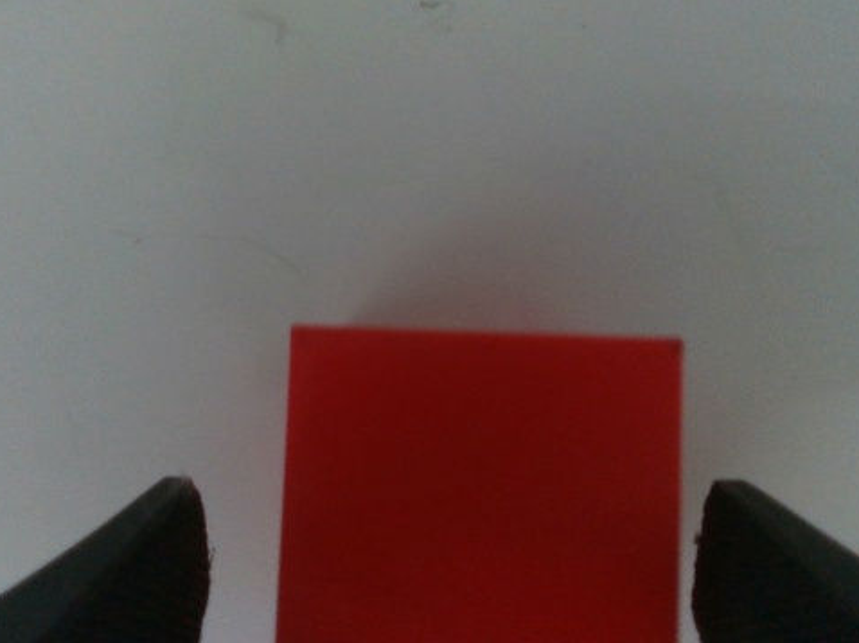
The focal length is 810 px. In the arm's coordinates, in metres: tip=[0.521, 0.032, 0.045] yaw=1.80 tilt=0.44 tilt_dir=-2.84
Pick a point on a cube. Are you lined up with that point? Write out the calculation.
Cube: at (484, 482)
Spot straight below the gripper: (455, 534)
Error right in the image: about 0.004 m
Error up in the image: about 0.008 m
Image right, in the arm's axes = (cos(yaw), sin(yaw)) = (cos(1.80), sin(1.80)) = (-0.227, 0.974)
Image up, in the arm's axes = (-sin(yaw), cos(yaw)) = (-0.974, -0.227)
Move = error right * image right + error up * image up = 0.004 * (-0.227, 0.974) + 0.008 * (-0.974, -0.227) = (-0.009, 0.002) m
Goal = tip + move = (0.521, 0.032) + (-0.009, 0.002) = (0.512, 0.034) m
Length of the move = sqrt((-0.009)^2 + 0.002^2) = 0.009 m
Lined up (within 0.02 m)? 0.009 < 0.02, so yes
